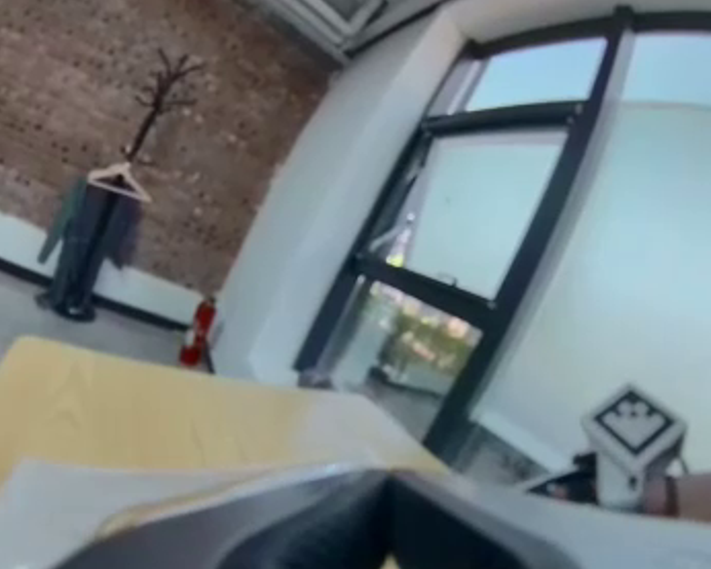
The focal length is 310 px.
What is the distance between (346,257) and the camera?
1.622m

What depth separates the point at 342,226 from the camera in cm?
157.0

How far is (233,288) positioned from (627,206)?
2.251 metres

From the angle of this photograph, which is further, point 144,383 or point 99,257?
point 99,257

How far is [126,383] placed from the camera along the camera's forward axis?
33.2 centimetres

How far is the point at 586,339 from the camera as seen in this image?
0.753m

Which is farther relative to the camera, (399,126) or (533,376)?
(399,126)

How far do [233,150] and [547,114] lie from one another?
207.9cm

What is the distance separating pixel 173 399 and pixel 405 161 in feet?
5.161

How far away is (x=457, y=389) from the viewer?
859 mm

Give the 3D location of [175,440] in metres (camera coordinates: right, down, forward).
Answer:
(-0.195, 0.160, 0.283)

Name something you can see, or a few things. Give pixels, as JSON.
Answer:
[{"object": "bag", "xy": [85, 489]}]

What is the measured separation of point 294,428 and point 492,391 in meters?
0.687

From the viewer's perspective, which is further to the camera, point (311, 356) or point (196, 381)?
point (311, 356)

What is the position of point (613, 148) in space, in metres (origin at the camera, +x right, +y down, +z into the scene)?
(0.899, -0.513, 0.854)

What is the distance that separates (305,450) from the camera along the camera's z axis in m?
0.374

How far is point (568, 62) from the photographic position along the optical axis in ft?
3.872

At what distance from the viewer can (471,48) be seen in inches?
64.21
